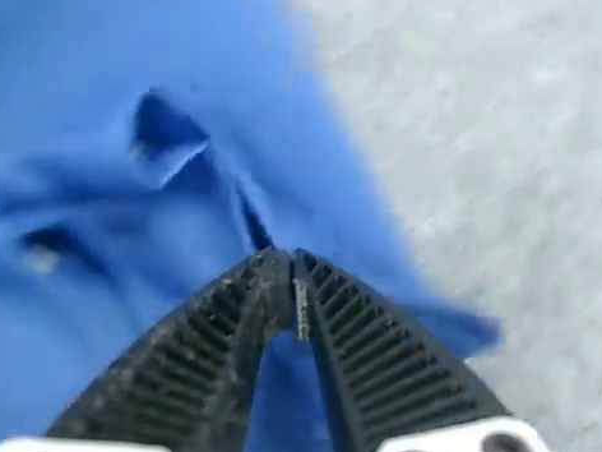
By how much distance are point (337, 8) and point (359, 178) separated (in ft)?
0.15

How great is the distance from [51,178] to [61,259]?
0.02 meters

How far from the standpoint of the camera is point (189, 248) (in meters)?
0.15

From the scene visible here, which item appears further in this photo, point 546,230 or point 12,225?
point 546,230

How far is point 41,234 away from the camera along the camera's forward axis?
0.462ft

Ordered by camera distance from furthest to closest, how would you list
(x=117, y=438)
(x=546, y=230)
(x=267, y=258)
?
1. (x=546, y=230)
2. (x=267, y=258)
3. (x=117, y=438)

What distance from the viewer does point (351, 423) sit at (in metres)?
0.09

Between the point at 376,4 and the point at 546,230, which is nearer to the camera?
the point at 376,4

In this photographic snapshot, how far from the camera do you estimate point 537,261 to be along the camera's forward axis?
0.18 meters

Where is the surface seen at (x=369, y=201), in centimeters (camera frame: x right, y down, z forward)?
(1.9, -0.7, 16.3)

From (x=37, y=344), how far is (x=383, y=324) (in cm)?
8.8

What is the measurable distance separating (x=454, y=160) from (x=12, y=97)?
0.383 ft

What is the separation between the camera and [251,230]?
14.8 centimetres

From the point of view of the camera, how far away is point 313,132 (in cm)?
15.5

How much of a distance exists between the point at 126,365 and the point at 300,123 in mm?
82

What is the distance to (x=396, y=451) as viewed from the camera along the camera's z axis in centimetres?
7.7

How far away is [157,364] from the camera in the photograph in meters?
0.10

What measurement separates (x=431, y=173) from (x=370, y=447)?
9.9 cm

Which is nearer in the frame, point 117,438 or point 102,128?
point 117,438

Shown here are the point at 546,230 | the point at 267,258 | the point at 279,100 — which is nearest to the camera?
the point at 267,258

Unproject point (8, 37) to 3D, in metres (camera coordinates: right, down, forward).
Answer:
(-0.067, -0.043, 0.134)

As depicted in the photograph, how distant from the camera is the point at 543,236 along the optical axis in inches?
7.07

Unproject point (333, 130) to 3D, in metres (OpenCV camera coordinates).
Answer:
(0.009, -0.026, 0.157)
